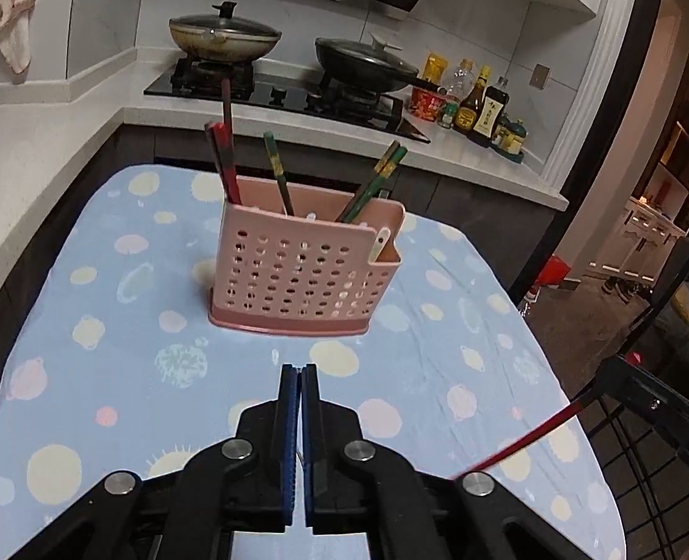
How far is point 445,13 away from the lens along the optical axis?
1.156 meters

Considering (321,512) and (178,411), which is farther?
(178,411)

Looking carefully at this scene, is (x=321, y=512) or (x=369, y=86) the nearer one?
(x=321, y=512)

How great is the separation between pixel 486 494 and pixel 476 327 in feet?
1.599

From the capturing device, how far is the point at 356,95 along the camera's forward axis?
1042 millimetres

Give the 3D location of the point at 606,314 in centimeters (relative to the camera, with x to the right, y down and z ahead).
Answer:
(211.1, 27.8, 249.8)

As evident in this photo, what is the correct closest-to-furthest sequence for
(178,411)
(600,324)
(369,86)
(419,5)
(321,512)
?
(321,512) < (178,411) < (369,86) < (419,5) < (600,324)

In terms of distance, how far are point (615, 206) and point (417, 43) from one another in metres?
1.778

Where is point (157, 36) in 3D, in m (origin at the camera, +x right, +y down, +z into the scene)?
(-0.618, -0.847, 0.993)

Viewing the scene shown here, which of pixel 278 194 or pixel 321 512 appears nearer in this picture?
pixel 321 512

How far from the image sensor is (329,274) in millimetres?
365

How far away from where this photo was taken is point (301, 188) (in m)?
0.366

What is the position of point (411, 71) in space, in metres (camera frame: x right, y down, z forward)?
(0.207, -0.597, 0.967)

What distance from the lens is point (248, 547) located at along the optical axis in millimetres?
226

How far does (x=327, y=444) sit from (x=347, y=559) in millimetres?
240

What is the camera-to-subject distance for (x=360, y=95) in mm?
1044

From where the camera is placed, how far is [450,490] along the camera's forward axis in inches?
2.82

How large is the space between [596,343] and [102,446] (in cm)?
269.5

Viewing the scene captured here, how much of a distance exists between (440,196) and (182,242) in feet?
2.443

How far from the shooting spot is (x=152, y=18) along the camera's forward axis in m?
0.942

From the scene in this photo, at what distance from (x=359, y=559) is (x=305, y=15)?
141.5 centimetres

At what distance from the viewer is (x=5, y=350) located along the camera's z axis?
0.959 ft

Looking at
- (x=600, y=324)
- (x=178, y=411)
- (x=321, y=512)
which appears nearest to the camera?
(x=321, y=512)
